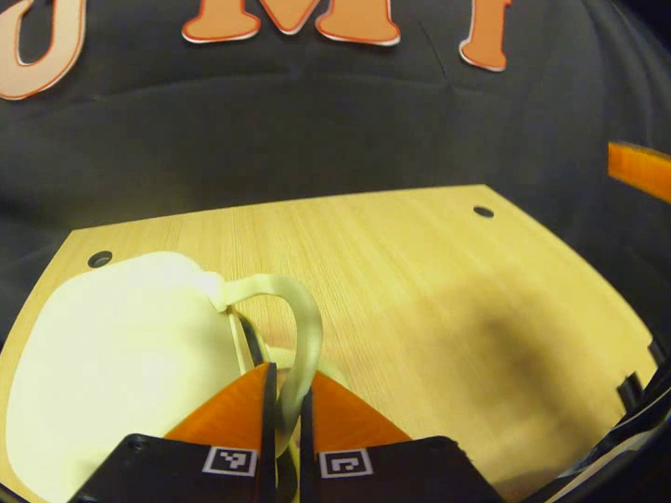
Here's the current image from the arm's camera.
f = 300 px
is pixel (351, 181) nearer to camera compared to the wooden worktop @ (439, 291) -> no
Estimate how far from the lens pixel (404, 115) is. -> 20.7 inches
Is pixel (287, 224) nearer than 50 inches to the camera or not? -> yes
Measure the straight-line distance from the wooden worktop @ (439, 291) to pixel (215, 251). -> 15.3 inches
